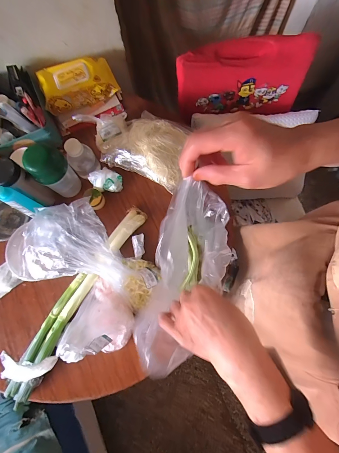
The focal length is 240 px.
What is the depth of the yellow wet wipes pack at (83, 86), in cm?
72.3
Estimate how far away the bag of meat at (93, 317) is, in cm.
55.5
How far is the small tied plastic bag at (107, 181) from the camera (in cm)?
67.8
